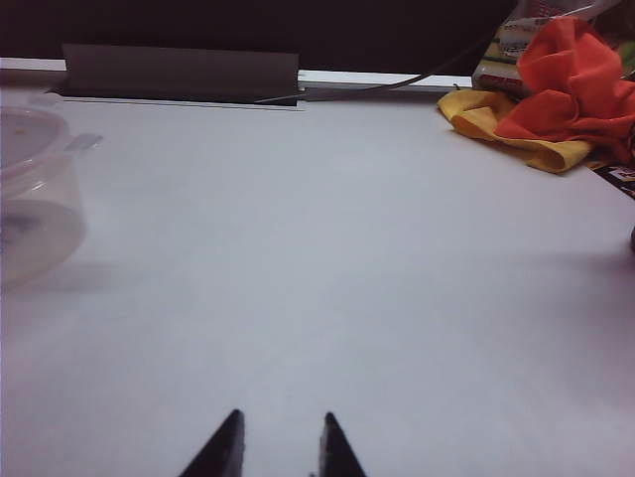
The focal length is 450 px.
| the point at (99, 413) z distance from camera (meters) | 0.24 |
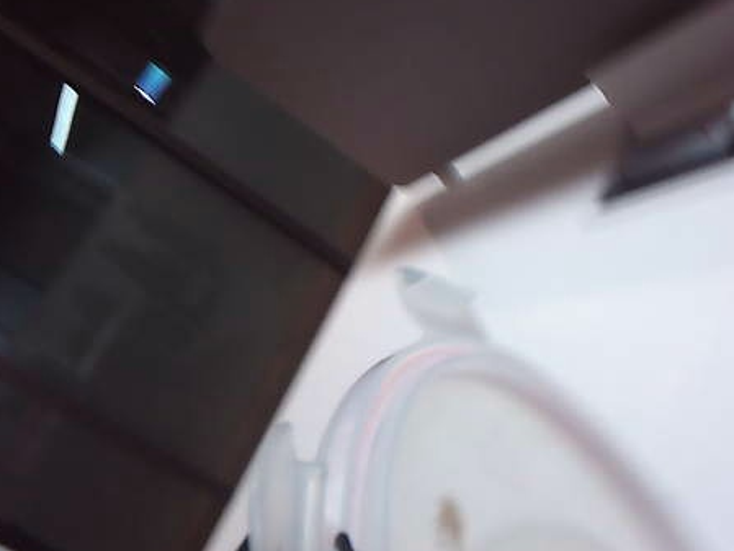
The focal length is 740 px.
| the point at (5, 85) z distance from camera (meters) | 2.94 |
